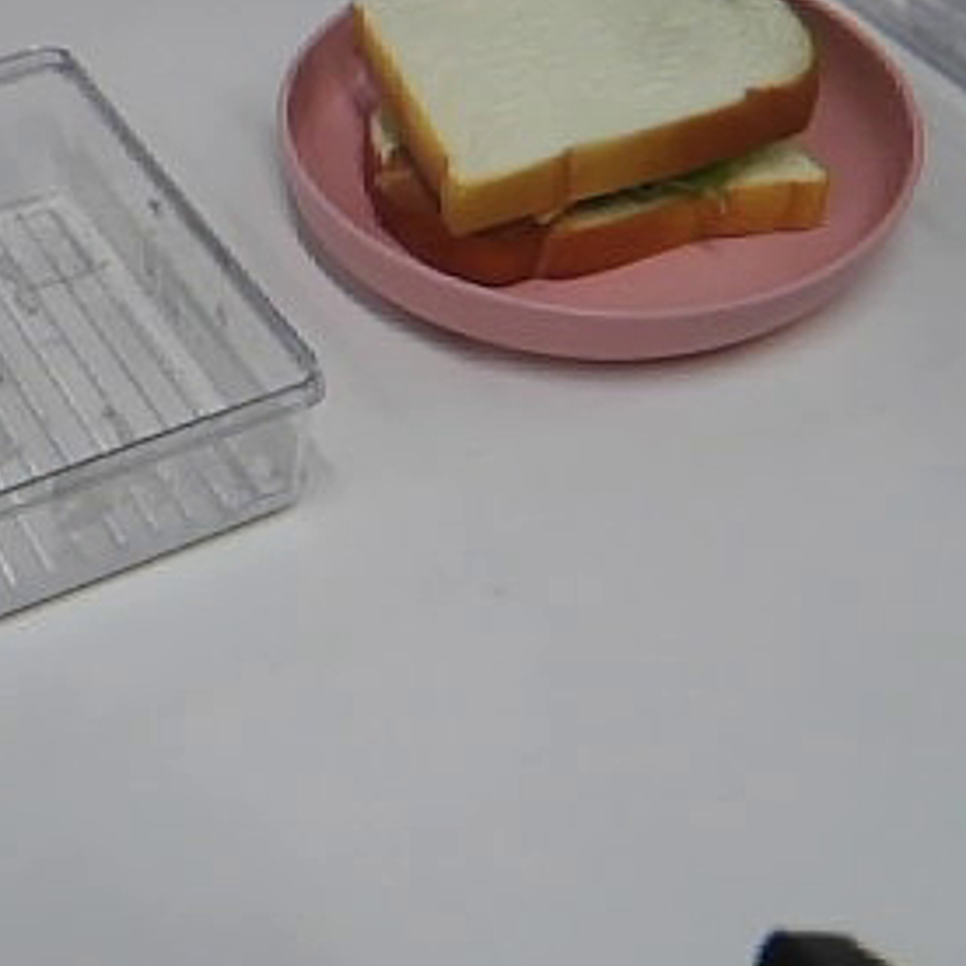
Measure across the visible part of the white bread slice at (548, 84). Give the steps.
Physical span ~ 13.7 cm
Opposite edges: (401, 118), (807, 27)
Span in pixels = sqrt((807 - 401)**2 + (118 - 27)**2) = 416 px
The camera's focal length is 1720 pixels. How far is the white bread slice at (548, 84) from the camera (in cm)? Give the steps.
Distance = focal length * physical span / span in pixels = 1720 * 13.7 / 416 = 56.6 cm
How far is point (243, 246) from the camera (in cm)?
58.1
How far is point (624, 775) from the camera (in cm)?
43.6
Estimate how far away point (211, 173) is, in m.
0.608
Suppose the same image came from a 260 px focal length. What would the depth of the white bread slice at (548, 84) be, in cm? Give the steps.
Distance = focal length * physical span / span in pixels = 260 * 13.7 / 416 = 8.6 cm
